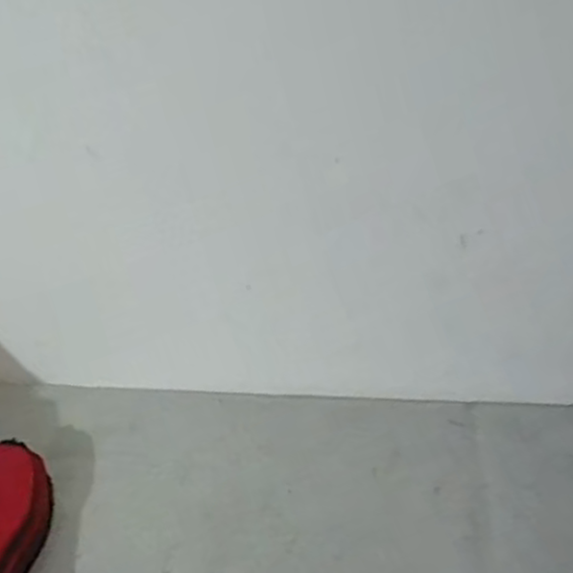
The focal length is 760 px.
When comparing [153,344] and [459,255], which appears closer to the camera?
[459,255]

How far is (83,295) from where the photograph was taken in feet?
3.055

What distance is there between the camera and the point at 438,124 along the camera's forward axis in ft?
2.684

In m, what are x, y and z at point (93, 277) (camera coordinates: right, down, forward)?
(-0.237, -0.010, 0.925)

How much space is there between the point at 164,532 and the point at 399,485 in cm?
26.5

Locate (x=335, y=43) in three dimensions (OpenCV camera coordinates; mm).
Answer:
(52, -260, 826)

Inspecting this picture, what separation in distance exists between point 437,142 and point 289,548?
17.98 inches

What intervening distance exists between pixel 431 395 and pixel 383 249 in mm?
223

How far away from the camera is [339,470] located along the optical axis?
2.799 feet

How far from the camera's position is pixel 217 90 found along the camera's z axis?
2.782ft

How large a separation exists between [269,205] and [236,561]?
390 mm

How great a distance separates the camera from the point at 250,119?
2.768 ft

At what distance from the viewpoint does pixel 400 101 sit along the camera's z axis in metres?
0.810

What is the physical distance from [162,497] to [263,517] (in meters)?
0.116

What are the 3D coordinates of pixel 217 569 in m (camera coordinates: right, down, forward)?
(-0.070, 0.288, 0.754)

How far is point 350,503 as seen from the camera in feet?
2.687

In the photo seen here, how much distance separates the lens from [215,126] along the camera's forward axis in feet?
2.827

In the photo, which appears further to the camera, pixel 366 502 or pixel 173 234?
pixel 173 234

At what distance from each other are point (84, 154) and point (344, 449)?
1.510ft

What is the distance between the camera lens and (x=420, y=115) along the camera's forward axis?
2.651 ft
